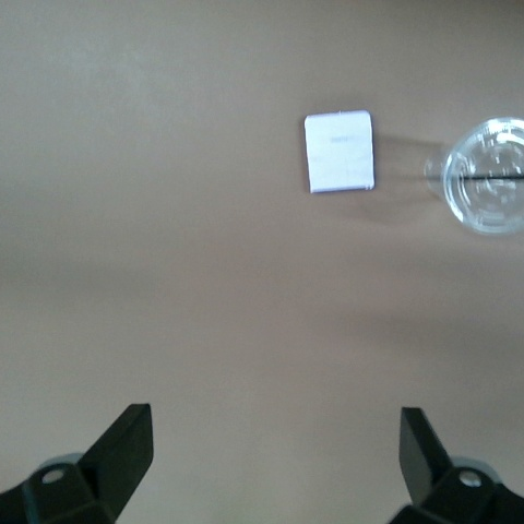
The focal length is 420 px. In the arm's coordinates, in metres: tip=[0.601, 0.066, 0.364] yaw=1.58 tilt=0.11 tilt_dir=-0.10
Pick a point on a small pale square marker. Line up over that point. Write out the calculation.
Small pale square marker: pixel (338, 137)
Going straight down, the gripper lands at: (300, 245)
Error right in the picture ≈ 0.046 m
Error up in the picture ≈ 0.128 m
Picture right, in the arm's axes = (cos(yaw), sin(yaw)) = (cos(1.58), sin(1.58)) = (-0.009, 1.000)
Picture up, in the arm's axes = (-sin(yaw), cos(yaw)) = (-1.000, -0.009)
Move = error right × picture right + error up × picture up = 0.046 × (-0.009, 1.000) + 0.128 × (-1.000, -0.009) = (-0.128, 0.045) m
Goal = tip + move = (0.601, 0.066) + (-0.128, 0.045) = (0.473, 0.111) m
Distance to move = √((-0.128)² + 0.045²) = 0.136 m
Already lined up (within 0.02 m)? 0.136 ≥ 0.02, so no
